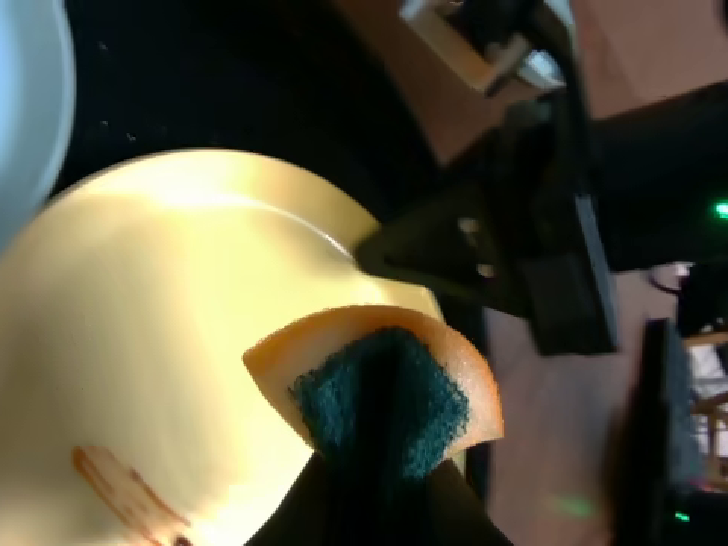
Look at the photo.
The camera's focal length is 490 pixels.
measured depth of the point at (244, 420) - 17.7 centimetres
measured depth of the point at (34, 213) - 13.8 centimetres
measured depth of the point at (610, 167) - 15.6 centimetres
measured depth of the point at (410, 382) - 8.1 centimetres
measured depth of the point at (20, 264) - 14.0 centimetres
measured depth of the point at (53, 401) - 14.1 centimetres
